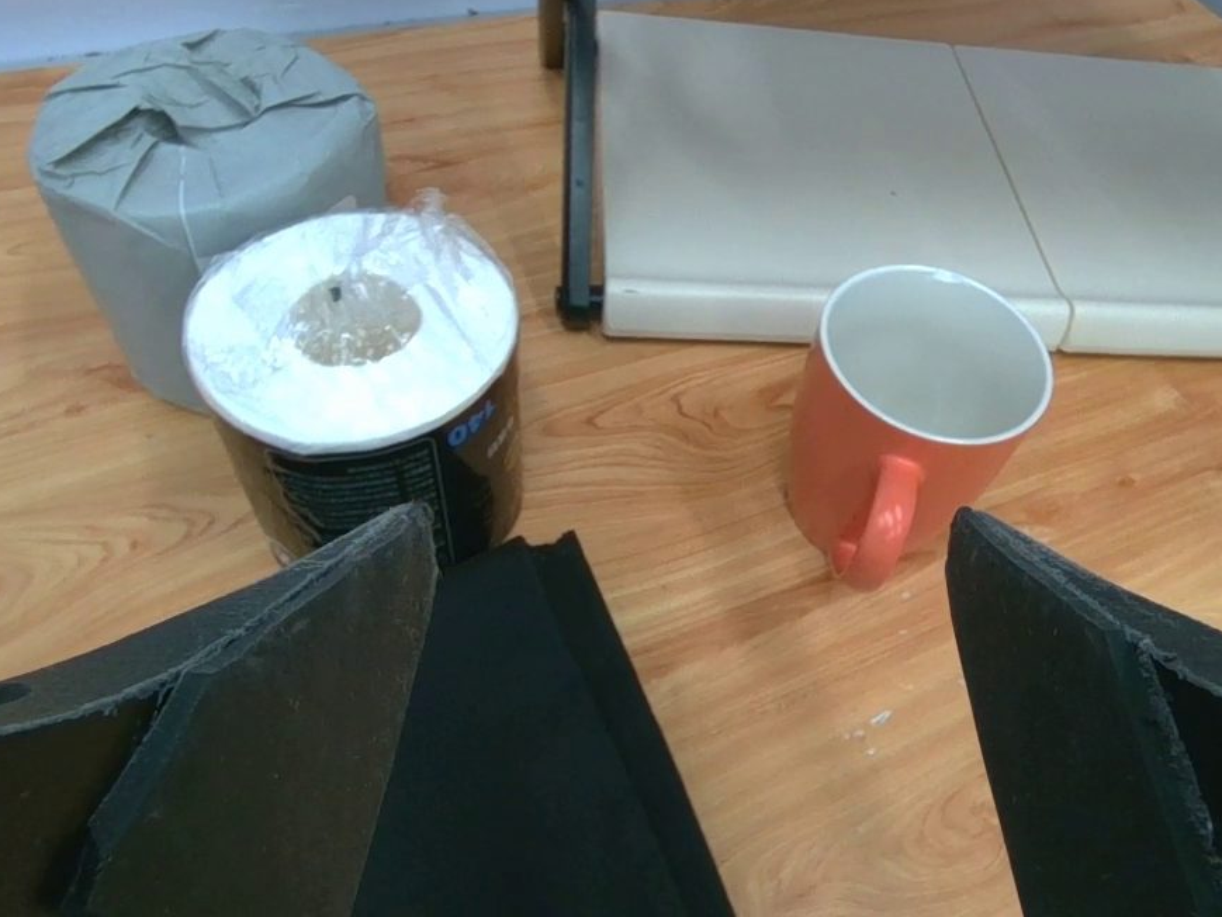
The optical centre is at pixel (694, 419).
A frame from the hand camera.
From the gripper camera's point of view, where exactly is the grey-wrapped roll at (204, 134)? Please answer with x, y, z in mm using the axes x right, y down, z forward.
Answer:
-174, -101, 322
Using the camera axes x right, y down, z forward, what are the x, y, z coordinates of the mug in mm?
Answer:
90, -8, 359
